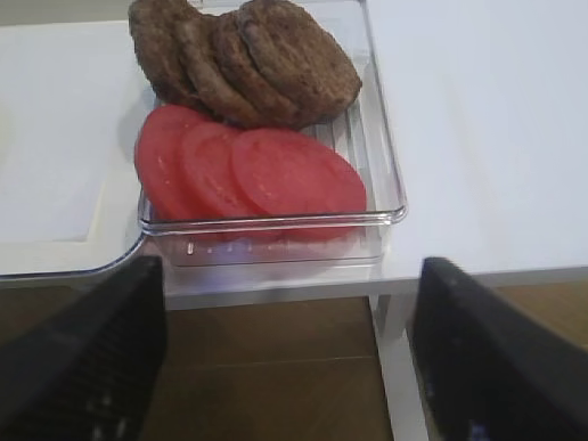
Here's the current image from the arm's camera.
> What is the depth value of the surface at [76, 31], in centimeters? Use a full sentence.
From the viewpoint of this photo, the surface at [76, 31] is 42.6 centimeters away.
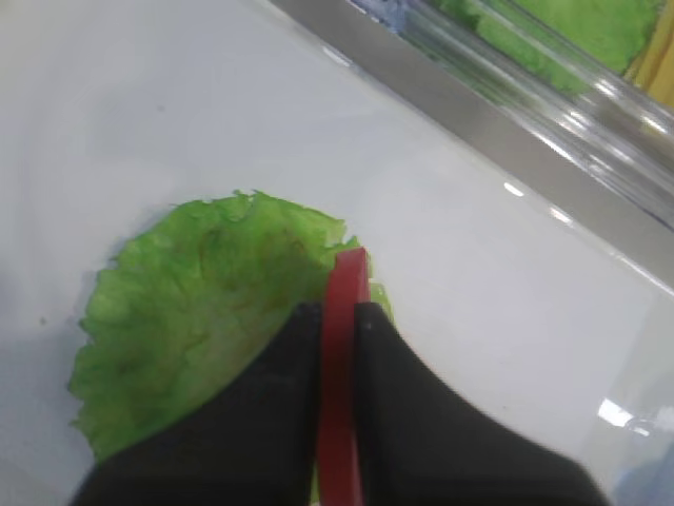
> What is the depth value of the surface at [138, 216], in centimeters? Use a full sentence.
From the viewpoint of this photo, the surface at [138, 216] is 20.6 centimeters away.
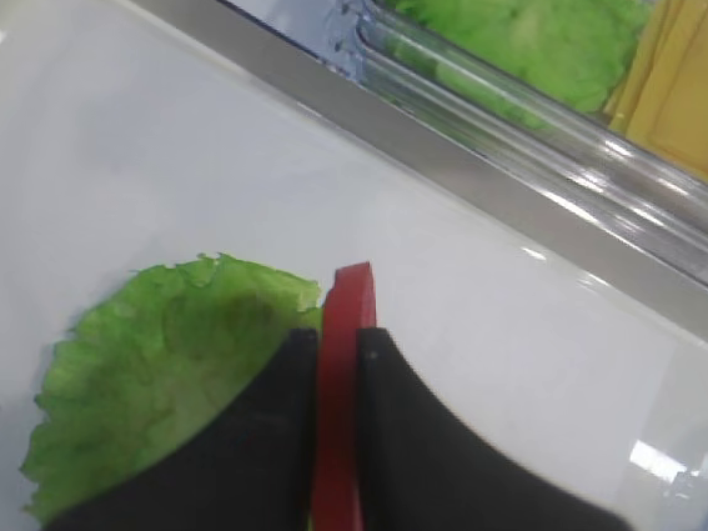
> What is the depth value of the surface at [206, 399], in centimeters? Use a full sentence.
From the viewpoint of this photo, the surface at [206, 399] is 20.6 centimeters away.
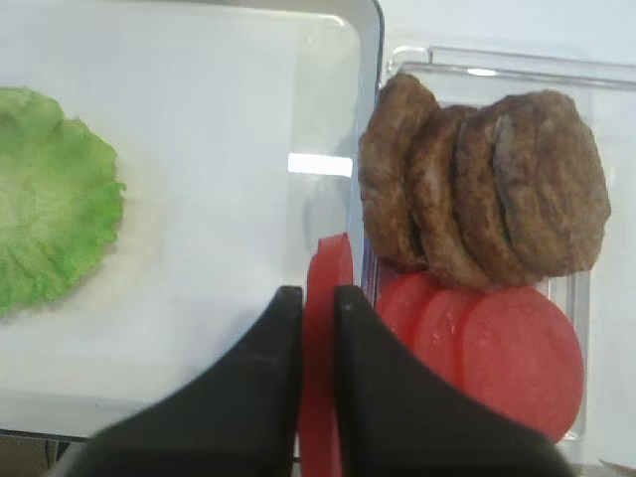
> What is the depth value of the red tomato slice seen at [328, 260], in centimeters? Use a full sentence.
From the viewpoint of this photo, the red tomato slice seen at [328, 260] is 13.0 centimeters away.
